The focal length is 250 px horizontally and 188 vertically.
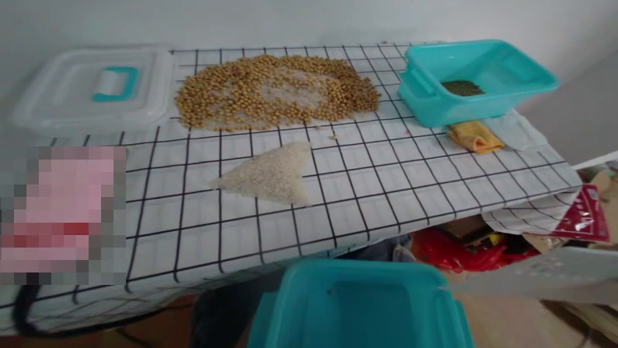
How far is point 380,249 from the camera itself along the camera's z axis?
0.48m

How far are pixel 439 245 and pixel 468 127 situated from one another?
0.75 m

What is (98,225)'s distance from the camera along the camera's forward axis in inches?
12.46

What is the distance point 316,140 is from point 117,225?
25.1cm

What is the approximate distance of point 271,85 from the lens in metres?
0.34

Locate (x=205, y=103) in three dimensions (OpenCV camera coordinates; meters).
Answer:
(-0.143, -0.132, 0.352)

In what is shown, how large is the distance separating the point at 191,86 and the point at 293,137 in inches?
7.38

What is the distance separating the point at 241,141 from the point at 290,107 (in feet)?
0.30

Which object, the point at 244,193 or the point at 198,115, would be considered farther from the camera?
the point at 198,115

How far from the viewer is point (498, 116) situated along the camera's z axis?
0.34 meters

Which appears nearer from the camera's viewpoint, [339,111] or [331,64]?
[339,111]

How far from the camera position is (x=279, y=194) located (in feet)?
1.00

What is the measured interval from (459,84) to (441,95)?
0.592ft

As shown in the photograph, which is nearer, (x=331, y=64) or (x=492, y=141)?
(x=492, y=141)

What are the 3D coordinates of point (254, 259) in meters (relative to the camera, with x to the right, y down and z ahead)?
(-0.051, 0.109, 0.282)

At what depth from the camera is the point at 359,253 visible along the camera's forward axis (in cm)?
47.4

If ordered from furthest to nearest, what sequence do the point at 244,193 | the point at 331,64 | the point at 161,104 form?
the point at 331,64 > the point at 161,104 > the point at 244,193

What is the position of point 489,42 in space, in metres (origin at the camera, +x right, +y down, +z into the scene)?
(0.283, -0.273, 0.307)

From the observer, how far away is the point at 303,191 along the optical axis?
0.31m

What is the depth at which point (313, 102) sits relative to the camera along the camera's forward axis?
0.35 metres

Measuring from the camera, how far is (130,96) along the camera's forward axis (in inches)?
13.72

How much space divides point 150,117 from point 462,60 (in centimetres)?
49.0

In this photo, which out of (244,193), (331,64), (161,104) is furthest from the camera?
(331,64)
